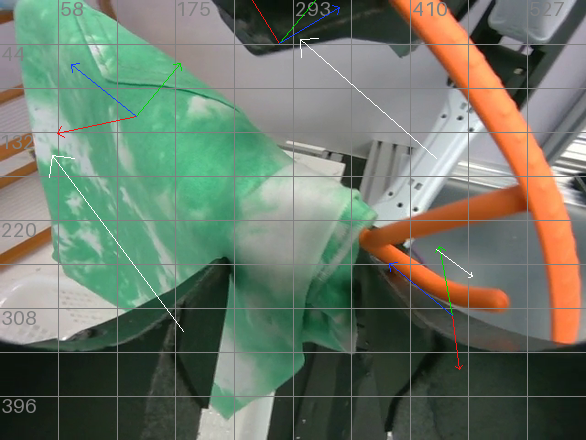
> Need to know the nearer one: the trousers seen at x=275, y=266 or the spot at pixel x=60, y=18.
The trousers seen at x=275, y=266
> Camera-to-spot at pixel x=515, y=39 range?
398 millimeters
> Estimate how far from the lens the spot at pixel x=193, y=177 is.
149 millimeters
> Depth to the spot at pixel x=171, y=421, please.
90 millimeters
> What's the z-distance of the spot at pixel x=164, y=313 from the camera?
89 millimeters
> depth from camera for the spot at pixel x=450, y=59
72 millimeters
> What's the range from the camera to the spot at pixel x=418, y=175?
415 millimeters
